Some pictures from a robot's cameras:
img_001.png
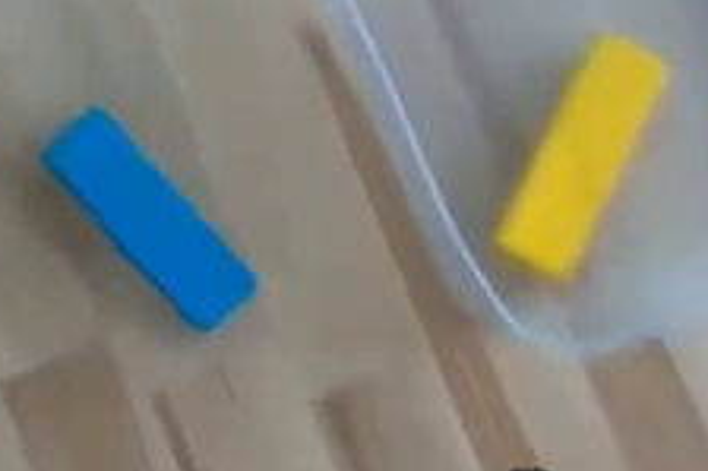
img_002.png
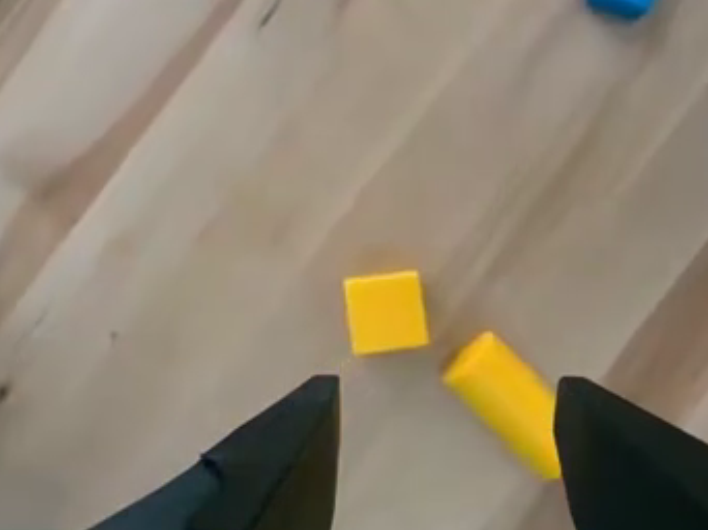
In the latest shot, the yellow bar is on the right.
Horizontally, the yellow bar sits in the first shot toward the right.
